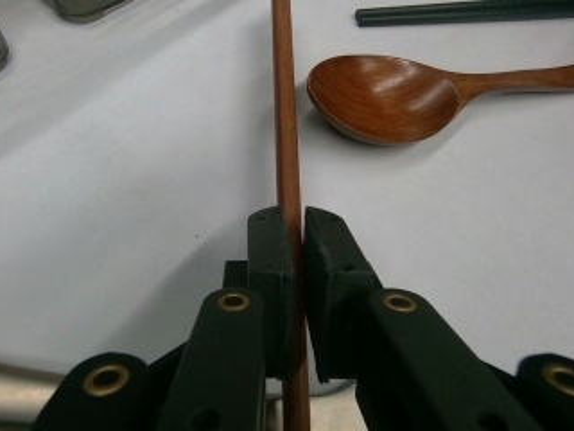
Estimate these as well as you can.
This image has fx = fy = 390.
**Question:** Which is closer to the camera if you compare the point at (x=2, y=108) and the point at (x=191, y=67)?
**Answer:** point at (x=2, y=108)

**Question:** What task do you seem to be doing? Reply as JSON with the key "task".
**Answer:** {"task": "gripping a thin brown wooden stick, to pick it up or put it down"}

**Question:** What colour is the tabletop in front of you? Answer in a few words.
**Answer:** White or pale grey

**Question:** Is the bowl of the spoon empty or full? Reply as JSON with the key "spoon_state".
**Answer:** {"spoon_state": "empty"}

